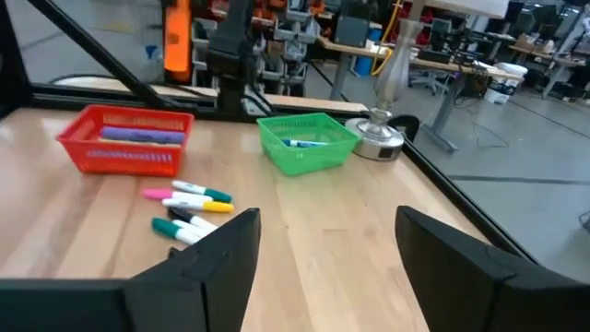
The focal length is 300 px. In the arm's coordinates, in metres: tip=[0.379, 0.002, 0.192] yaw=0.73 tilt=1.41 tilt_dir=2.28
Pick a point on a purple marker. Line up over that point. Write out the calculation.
Purple marker: pixel (112, 133)
Where the gripper would land: below the image
Gap right in the image ≈ -0.271 m
Gap up in the image ≈ 0.323 m
Image right, in the arm's axes = (cos(yaw), sin(yaw)) = (cos(0.73), sin(0.73)) = (0.745, 0.667)
Image up, in the arm's axes = (-sin(yaw), cos(yaw)) = (-0.667, 0.745)
Move = gap right · image right + gap up · image up = -0.271 · (0.745, 0.667) + 0.323 · (-0.667, 0.745) = (-0.417, 0.060) m
Goal = tip + move = (0.379, 0.002) + (-0.417, 0.060) = (-0.038, 0.062) m
Distance to move = √((-0.417)² + 0.060²) = 0.421 m
Lined up already (within 0.02 m)? 0.421 ≥ 0.02, so no
